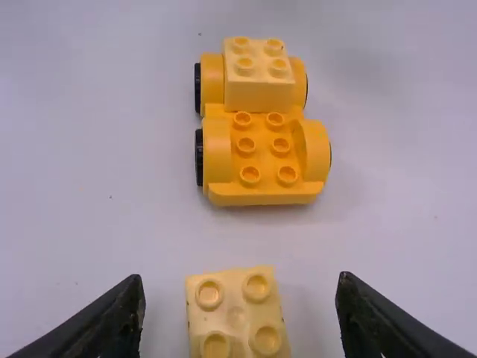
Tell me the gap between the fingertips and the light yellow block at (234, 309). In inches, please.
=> I estimate 0.3 inches.
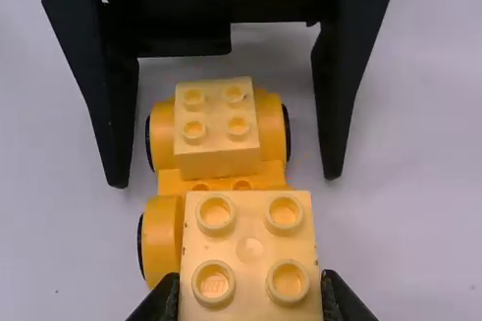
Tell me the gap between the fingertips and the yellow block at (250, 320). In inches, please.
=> I estimate 0.4 inches.
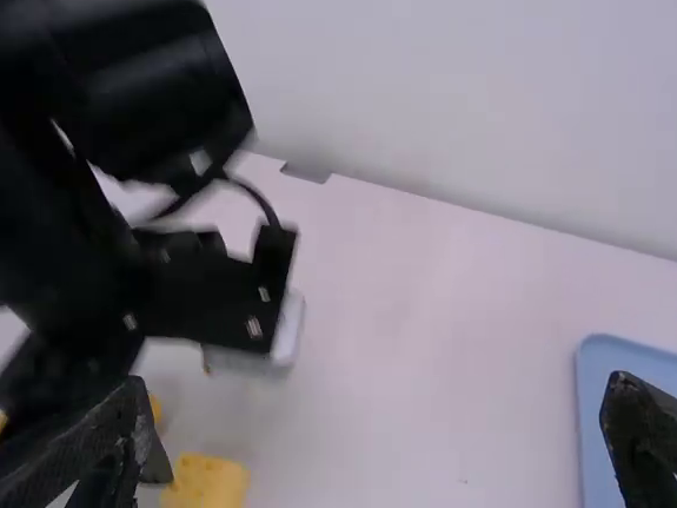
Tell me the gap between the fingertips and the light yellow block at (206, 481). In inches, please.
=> I estimate 10.0 inches.
